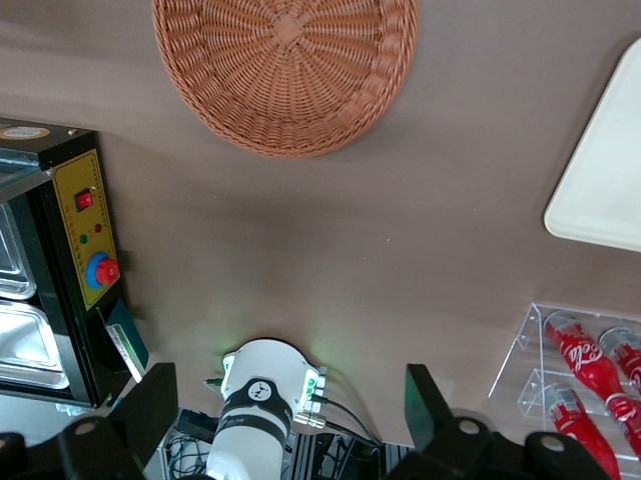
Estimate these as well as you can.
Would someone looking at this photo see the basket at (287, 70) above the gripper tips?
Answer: Yes.
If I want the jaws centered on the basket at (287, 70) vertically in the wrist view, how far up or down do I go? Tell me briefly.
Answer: Move 215 mm up.
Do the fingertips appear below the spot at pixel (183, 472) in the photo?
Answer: No.
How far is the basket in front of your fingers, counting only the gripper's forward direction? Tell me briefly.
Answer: Still 364 mm.
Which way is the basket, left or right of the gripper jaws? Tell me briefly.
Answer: My answer: left.
